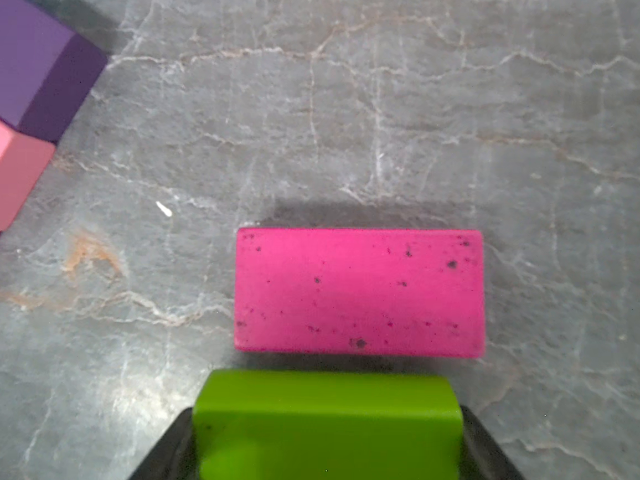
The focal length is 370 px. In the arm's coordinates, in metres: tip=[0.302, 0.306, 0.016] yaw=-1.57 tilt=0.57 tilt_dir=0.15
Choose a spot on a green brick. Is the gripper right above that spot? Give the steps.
Green brick: at (325, 447)
Where the gripper would land: (327, 426)
Offset right in the picture ~ 0.000 m
Offset up in the picture ~ 0.001 m
Picture right, in the arm's axes = (cos(yaw), sin(yaw)) = (cos(-1.57), sin(-1.57)) = (0.001, -1.000)
Picture up, in the arm's axes = (-sin(yaw), cos(yaw)) = (1.000, 0.001)
Move = offset right * picture right + offset up * picture up = 0.000 * (0.001, -1.000) + 0.001 * (1.000, 0.001) = (0.001, 0.000) m
Goal = tip + move = (0.302, 0.306) + (0.001, 0.000) = (0.303, 0.306) m
Distance to move = sqrt(0.001**2 + 0.000**2) = 0.001 m
Lined up (within 0.02 m)? 0.001 < 0.02, so yes
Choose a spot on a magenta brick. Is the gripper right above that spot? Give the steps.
Magenta brick: at (360, 293)
Where the gripper would land: (327, 426)
Offset right in the picture ~ 0.008 m
Offset up in the picture ~ 0.032 m
Picture right, in the arm's axes = (cos(yaw), sin(yaw)) = (cos(-1.57), sin(-1.57)) = (0.001, -1.000)
Picture up, in the arm's axes = (-sin(yaw), cos(yaw)) = (1.000, 0.001)
Move = offset right * picture right + offset up * picture up = 0.008 * (0.001, -1.000) + 0.032 * (1.000, 0.001) = (0.032, -0.008) m
Goal = tip + move = (0.302, 0.306) + (0.032, -0.008) = (0.334, 0.298) m
Distance to move = sqrt(0.032**2 + (-0.008)**2) = 0.033 m
Lined up (within 0.02 m)? 0.033 >= 0.02, so no
